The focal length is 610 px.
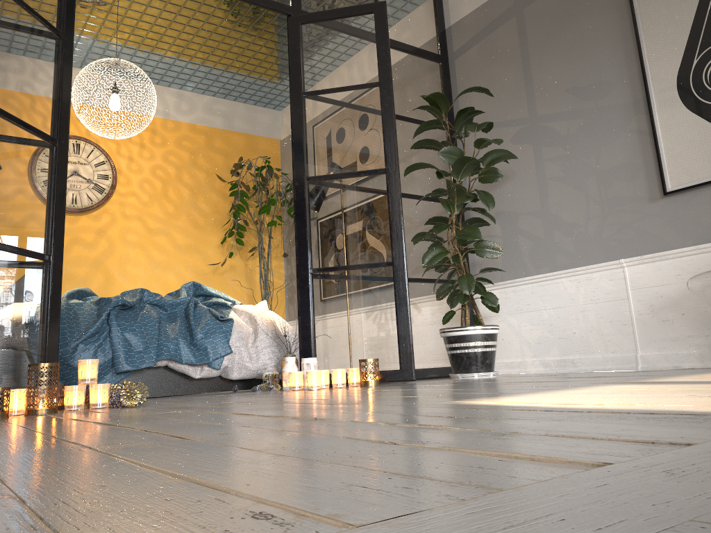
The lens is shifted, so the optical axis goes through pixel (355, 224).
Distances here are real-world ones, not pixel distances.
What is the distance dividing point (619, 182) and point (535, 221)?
0.61 metres

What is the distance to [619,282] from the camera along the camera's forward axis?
3423 millimetres

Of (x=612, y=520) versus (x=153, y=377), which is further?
(x=153, y=377)

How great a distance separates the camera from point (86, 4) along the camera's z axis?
15.7ft

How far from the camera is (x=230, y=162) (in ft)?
21.2

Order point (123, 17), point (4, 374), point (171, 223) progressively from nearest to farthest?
point (4, 374)
point (123, 17)
point (171, 223)

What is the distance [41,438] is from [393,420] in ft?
2.42

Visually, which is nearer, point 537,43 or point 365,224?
point 365,224

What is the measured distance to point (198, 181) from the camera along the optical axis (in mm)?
6203

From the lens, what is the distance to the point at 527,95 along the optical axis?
4070 millimetres

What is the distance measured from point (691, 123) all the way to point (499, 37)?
1582mm

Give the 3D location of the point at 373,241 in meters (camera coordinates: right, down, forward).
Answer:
(0.11, 0.10, 3.53)

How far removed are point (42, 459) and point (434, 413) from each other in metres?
0.77

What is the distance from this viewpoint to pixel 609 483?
20.3 inches

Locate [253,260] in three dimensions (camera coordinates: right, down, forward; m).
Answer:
(-1.06, 0.37, 6.37)

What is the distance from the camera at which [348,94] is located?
375 centimetres

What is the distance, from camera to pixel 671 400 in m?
1.29

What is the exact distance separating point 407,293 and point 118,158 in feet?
11.8

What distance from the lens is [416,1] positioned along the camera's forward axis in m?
4.69

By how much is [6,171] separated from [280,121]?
455 cm

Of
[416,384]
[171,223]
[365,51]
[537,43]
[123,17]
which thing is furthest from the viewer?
[171,223]

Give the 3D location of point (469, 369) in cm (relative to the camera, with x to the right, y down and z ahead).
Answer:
(65, 84, 354)

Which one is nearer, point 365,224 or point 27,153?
point 27,153
